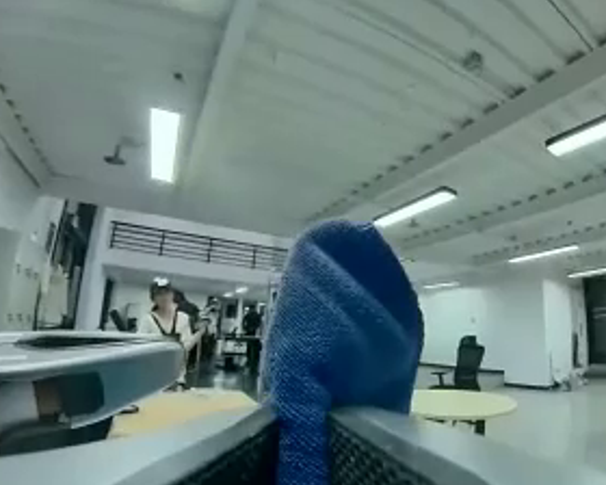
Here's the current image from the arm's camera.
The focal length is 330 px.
Q: The surface at <178, 405> closer than the surface at <68, 384>?
A: no
Q: The surface at <159, 165> closer than the surface at <604, 299>?
A: yes
Q: The surface at <542, 267> closer than the surface at <472, 130>?
A: no
Q: the depth at the surface at <139, 61>?
A: I'd estimate 1.85 m.
Q: Estimate the real-world distance between the surface at <542, 267> and the surface at <472, 130>.
A: Close to 3.71 m.
Q: How much is the distance from the surface at <604, 299> to the surface at <68, 384>?
A: My estimate is 6.62 m.
